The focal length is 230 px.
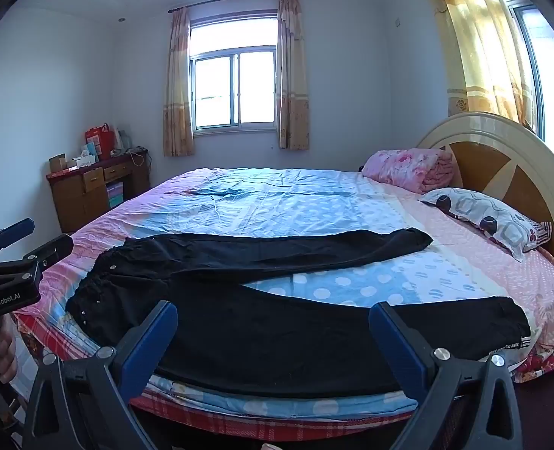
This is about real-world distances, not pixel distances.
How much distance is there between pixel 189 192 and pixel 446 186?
4.816 feet

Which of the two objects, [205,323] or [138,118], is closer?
[205,323]

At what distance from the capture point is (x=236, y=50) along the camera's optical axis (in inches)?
80.37

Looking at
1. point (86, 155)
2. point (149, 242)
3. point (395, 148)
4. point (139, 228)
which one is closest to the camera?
point (149, 242)

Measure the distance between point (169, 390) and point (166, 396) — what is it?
0.48 inches

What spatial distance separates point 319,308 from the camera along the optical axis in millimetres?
368

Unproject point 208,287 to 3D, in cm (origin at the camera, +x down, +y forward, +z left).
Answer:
(11.9, 41.8, 12.9)

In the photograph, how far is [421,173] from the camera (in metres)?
1.087

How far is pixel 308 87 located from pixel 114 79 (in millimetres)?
2495

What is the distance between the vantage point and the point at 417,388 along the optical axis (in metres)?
0.055

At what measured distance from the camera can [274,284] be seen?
43.9cm

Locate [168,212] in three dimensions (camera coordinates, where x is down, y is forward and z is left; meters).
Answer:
(-0.048, 0.791, 0.398)

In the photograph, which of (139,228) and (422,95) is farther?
(422,95)

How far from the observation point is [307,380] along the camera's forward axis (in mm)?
250

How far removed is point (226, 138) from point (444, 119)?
6.852ft

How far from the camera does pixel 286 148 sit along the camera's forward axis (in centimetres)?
225.0

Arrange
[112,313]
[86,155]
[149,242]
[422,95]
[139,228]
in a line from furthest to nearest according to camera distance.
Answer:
[86,155], [422,95], [139,228], [149,242], [112,313]

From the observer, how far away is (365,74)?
201.7 centimetres

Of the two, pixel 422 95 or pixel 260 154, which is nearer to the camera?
pixel 422 95

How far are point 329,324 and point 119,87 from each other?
11.006ft

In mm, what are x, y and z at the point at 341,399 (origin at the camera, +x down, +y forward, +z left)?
(214, 219, -82)

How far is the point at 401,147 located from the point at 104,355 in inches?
98.47

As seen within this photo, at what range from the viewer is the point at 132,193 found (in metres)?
2.217
